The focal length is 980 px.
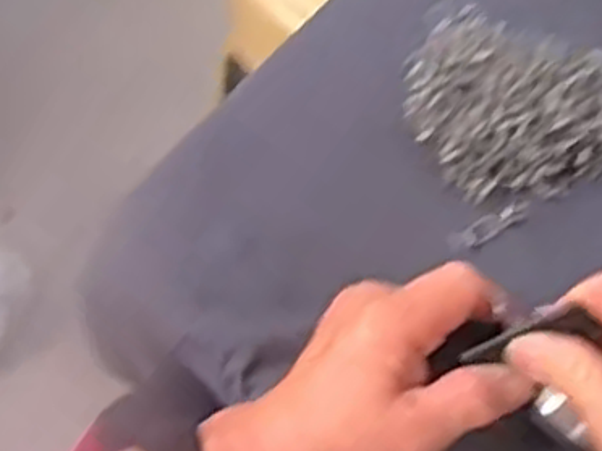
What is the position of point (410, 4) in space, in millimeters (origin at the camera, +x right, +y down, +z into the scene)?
(63, -129, 569)

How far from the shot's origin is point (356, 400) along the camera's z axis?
391mm

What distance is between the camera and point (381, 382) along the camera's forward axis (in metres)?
0.391

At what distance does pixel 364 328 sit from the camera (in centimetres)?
39.9

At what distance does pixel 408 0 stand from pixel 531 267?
6.99 inches

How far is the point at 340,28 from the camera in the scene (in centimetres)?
56.2

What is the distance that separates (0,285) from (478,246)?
61.1 cm

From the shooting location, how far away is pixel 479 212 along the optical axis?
0.508m

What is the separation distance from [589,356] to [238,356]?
0.525 feet

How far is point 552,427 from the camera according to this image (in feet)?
1.394

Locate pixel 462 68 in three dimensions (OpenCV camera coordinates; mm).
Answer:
(83, -82, 513)

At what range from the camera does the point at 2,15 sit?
1194 millimetres

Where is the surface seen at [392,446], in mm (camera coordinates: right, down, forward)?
(34, 85, 393)

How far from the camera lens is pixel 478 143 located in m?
0.507

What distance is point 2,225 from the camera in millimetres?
1045
